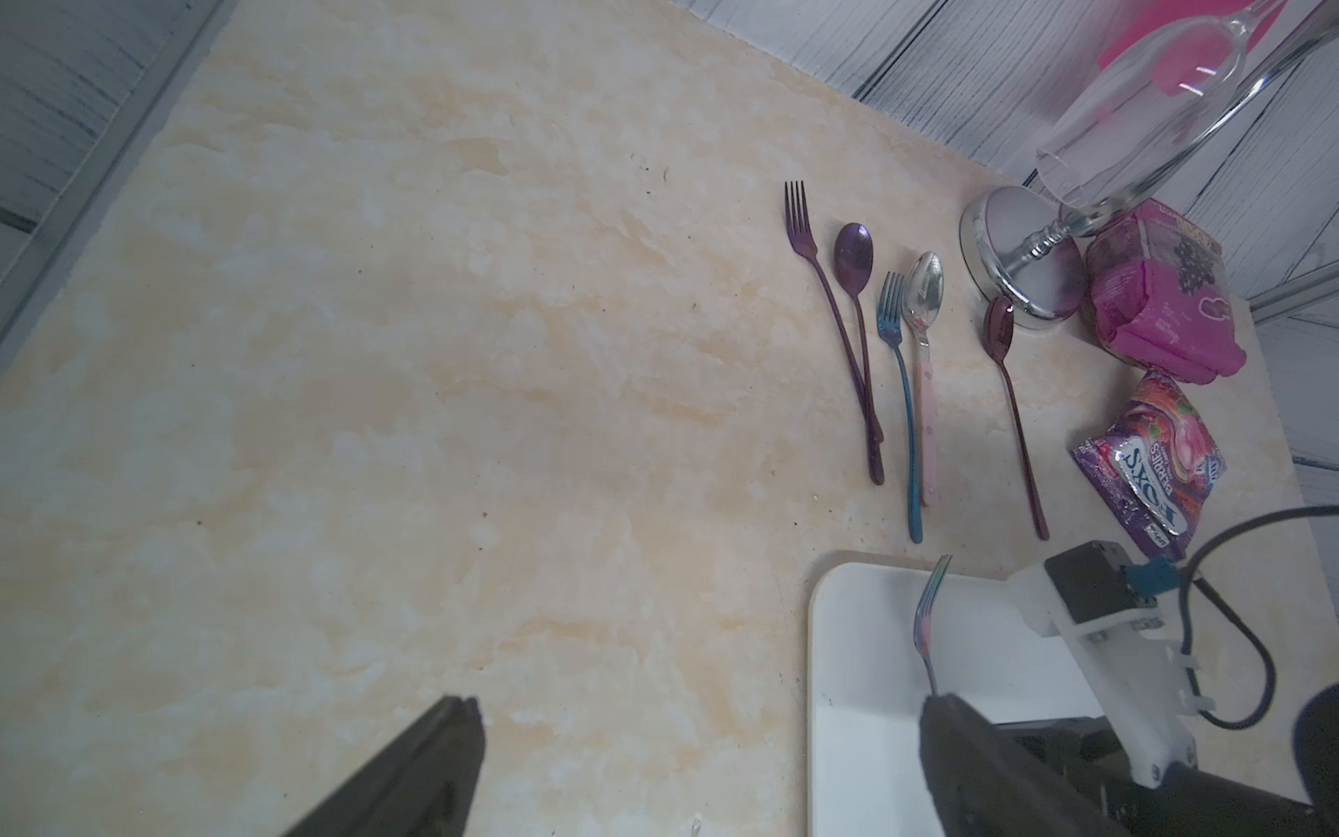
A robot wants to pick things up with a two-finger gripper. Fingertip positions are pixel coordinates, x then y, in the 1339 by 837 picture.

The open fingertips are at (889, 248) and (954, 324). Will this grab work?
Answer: Yes

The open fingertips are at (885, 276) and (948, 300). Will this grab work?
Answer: Yes

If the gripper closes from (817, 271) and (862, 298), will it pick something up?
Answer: No

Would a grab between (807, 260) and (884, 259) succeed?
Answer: Yes

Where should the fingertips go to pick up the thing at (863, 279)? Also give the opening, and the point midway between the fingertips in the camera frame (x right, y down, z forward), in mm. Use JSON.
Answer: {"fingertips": [[819, 249], [875, 282]], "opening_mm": 56, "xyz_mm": [139, -127, 385]}

